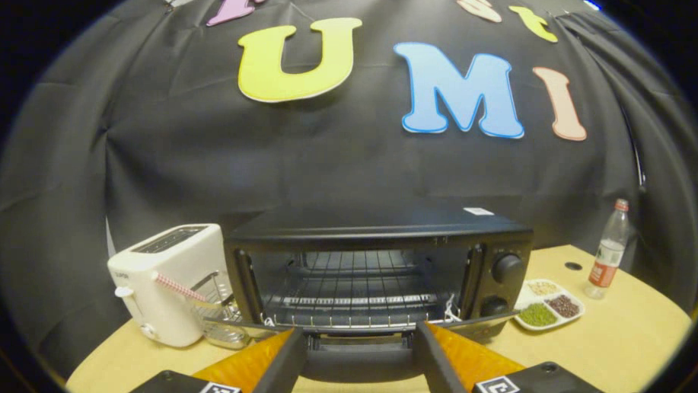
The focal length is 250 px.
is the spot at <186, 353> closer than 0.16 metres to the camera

no

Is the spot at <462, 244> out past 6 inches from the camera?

yes

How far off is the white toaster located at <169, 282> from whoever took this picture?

I'd say 251 millimetres.

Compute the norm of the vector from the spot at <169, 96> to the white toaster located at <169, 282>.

Close to 631 millimetres.

